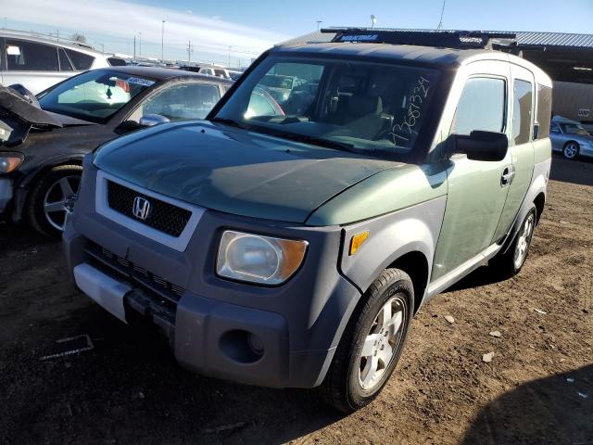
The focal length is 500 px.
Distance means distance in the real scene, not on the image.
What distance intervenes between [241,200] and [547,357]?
2670mm

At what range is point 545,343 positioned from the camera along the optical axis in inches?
149

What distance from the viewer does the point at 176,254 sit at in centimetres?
226

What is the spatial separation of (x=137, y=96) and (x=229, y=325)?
3817mm

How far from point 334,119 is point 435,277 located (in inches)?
47.2

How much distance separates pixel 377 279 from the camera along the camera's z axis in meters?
2.44

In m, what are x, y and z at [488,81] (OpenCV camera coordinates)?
(1.33, -0.98, 3.48)

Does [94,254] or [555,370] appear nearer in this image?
[94,254]

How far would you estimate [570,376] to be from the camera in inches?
133

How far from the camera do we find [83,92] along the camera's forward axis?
18.3ft

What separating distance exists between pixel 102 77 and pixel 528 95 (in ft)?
14.4

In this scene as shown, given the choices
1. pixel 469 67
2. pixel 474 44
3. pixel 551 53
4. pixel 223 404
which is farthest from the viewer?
pixel 551 53

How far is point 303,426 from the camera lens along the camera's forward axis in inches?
102

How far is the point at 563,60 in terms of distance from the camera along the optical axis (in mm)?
27625

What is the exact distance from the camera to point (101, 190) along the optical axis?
8.89 ft

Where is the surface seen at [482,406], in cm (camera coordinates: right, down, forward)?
(109, 108, 294)

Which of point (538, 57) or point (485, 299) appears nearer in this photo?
point (485, 299)

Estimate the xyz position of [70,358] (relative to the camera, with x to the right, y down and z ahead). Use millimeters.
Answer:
(-1309, 788, 2914)

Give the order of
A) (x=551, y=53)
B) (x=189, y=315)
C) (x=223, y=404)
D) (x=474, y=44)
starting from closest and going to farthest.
(x=189, y=315) → (x=223, y=404) → (x=474, y=44) → (x=551, y=53)

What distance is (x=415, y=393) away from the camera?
117 inches

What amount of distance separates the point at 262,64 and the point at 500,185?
2.00 m

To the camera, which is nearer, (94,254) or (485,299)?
(94,254)

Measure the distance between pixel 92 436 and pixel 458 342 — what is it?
2499 mm
